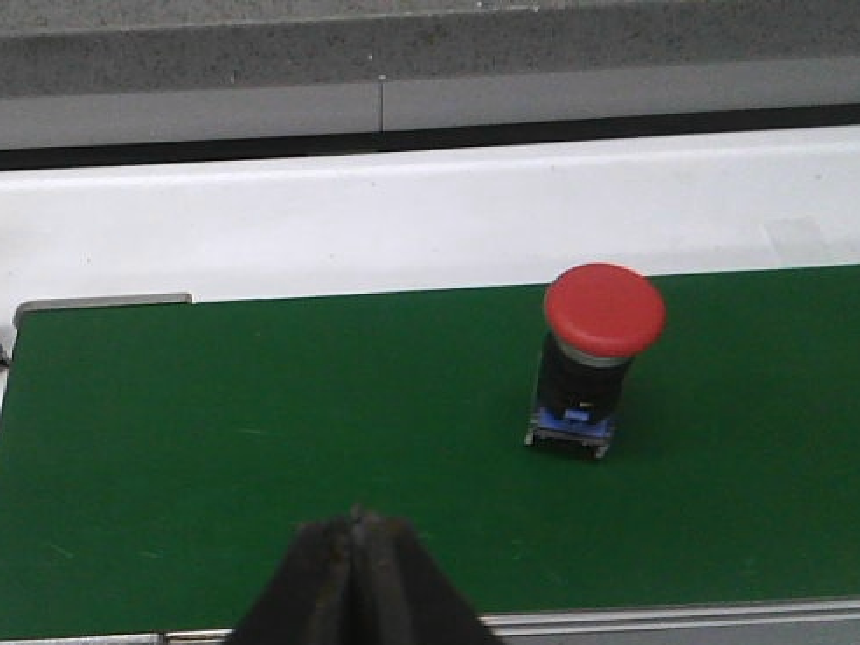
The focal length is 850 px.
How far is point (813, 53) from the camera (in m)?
0.48
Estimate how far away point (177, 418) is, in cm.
34.9
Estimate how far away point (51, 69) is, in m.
0.47
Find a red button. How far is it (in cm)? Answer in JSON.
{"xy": [607, 310], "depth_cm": 28.1}
